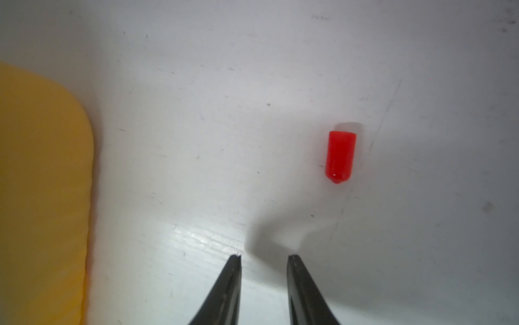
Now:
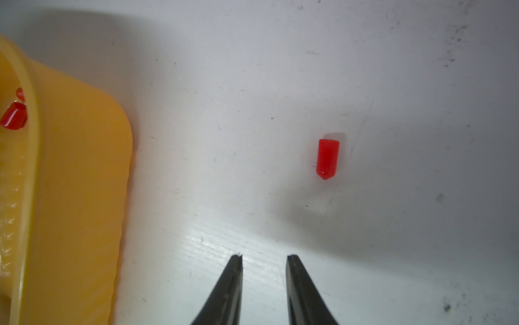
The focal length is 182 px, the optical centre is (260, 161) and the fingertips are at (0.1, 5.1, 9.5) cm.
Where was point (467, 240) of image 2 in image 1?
out of view
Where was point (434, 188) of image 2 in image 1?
[480, 195]
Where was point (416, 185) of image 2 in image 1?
[456, 192]
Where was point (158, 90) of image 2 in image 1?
[127, 71]
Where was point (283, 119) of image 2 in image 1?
[283, 106]
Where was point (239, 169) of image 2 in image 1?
[227, 169]
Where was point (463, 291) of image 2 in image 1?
out of view
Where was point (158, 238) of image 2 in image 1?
[133, 251]
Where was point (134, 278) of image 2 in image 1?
[106, 298]
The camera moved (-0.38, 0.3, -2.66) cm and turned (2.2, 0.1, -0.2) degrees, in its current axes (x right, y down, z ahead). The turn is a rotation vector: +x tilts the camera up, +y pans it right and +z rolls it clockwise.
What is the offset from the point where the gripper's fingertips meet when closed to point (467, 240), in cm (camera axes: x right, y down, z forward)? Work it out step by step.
Match in image 1: out of view, so can't triangulate
Estimated depth ~ 10.9 cm
Right of the camera ~ 12.5 cm
Down from the camera ~ 4.4 cm
Offset = (right, down, depth) - fingertips = (12.5, 4.4, 10.9) - (0.1, 5.1, 9.5) = (12.4, -0.7, 1.4) cm
Would closing now pinch that exact spot? no
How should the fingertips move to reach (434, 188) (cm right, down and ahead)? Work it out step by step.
Match in image 1: (480, 195)
Lens distortion: small
Corrected for the turn = (480, 195) rotated by (-2.2, -0.1, 0.2) degrees = (481, 203)
Parallax in x = 481 - 434 = 47 px
Pixels from centre = 481 - 260 = 221 px
Depth = (focal length * move right - pixels from centre * move ahead) / parallax = (182 * (-0.38) - 221 * (-2.66)) / 47 = (-69.16 - (-587.86)) / 47 = 518.7 / 47 = 11.0 cm
Right of the camera ~ 10.6 cm
Down from the camera ~ 1.5 cm
Offset = (right, down, depth) - fingertips = (10.6, 1.5, 11.0) - (0.1, 5.1, 9.5) = (10.5, -3.6, 1.5) cm
Would closing now pinch that exact spot? no
